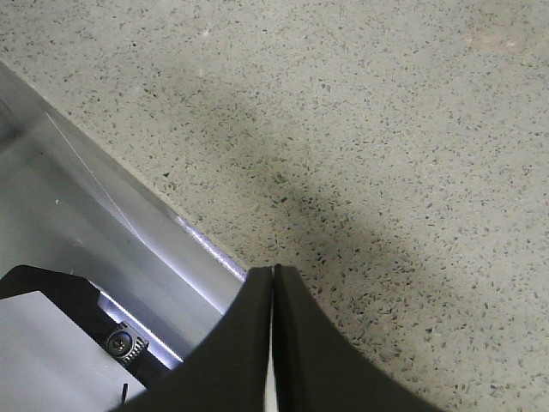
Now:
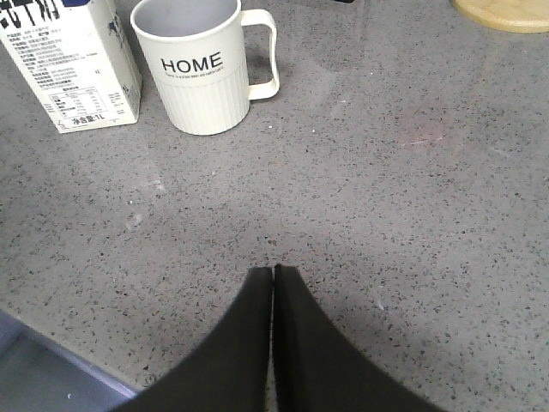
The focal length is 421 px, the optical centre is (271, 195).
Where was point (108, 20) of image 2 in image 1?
out of view
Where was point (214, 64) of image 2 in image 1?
out of view
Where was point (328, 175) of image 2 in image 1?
[405, 31]
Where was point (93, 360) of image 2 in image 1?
[110, 151]
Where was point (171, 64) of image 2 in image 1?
out of view
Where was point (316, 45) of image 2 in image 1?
out of view
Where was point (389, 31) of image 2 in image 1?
out of view
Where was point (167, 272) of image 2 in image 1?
[204, 86]
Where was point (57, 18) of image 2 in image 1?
out of view
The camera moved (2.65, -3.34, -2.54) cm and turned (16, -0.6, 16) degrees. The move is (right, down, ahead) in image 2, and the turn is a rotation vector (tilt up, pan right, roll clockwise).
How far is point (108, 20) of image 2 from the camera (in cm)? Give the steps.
Same point in image 1: out of view, so can't triangulate
Estimated depth ≈ 33.2 cm
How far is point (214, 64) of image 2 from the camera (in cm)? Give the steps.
Same point in image 1: out of view, so can't triangulate
Estimated depth ≈ 31.7 cm
